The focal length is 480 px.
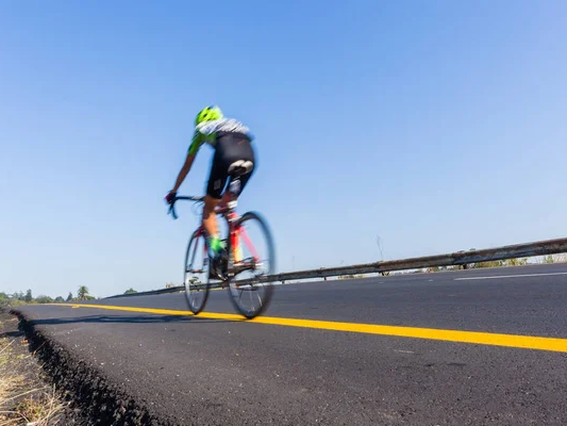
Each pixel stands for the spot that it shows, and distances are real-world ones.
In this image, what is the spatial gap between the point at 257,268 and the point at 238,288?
38 centimetres

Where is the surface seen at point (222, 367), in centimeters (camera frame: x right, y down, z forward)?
(-36, 92, 285)

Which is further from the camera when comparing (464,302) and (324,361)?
(464,302)

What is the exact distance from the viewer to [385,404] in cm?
191

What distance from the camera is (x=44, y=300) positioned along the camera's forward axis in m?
22.7

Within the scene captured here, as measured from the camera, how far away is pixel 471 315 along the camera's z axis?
3703 mm

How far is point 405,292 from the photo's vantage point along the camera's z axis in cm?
623

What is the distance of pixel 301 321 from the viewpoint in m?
4.45

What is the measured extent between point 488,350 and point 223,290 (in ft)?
35.3

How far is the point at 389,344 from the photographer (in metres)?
2.92

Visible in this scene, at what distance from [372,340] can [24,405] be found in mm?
2093

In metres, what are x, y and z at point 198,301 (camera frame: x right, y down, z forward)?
(-1.09, 1.14, 6.18)

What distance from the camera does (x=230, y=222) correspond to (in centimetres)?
499

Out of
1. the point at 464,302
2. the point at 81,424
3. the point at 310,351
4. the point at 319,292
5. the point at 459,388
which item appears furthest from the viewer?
the point at 319,292

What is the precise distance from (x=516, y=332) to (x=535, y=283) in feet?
9.94

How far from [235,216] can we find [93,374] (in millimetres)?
2306

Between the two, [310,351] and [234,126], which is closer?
[310,351]

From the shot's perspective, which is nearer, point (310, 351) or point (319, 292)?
point (310, 351)

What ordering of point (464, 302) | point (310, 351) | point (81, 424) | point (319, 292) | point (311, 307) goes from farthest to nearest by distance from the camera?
point (319, 292) > point (311, 307) > point (464, 302) > point (310, 351) > point (81, 424)

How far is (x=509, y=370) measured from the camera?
7.03ft

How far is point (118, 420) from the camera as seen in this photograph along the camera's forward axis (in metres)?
2.23

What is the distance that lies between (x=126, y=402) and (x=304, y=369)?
3.01 feet

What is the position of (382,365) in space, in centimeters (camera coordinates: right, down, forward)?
(51, 79, 247)
